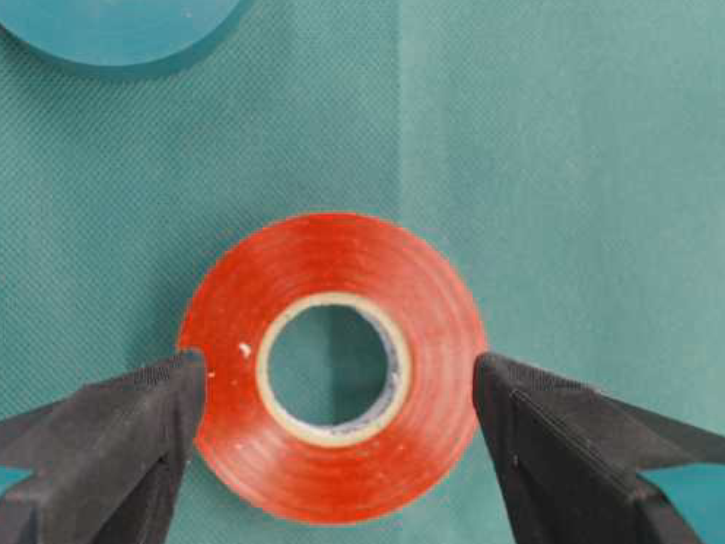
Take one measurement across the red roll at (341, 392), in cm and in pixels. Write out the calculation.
Actual span ≈ 7.4 cm
Edge pixels: (306, 216), (367, 518)
Span in the image = √((367 - 306)² + (518 - 216)²) = 308 px
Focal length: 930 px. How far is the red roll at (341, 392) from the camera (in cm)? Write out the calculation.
Distance from the camera = focal length × actual span / span in the image = 930 × 7.4 / 308 = 22.3 cm
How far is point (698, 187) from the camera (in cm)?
24.6
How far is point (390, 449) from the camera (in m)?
0.223
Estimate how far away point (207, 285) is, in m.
0.217
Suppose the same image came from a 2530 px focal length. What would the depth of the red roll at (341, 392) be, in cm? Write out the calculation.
Distance from the camera = focal length × actual span / span in the image = 2530 × 7.4 / 308 = 60.8 cm
